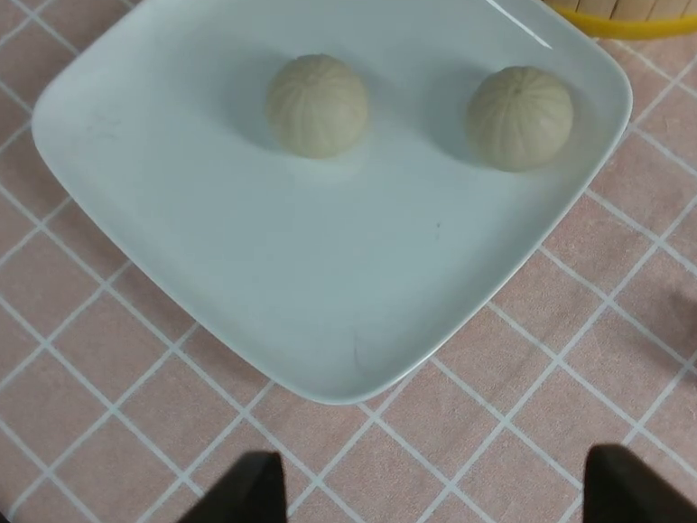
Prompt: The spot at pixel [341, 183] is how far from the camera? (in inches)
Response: 17 in

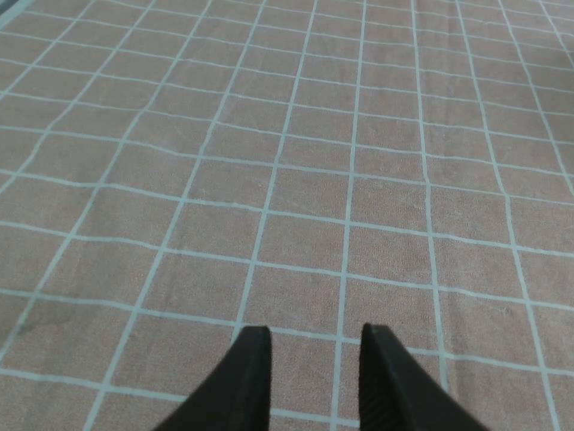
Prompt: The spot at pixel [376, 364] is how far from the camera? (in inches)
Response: 4 in

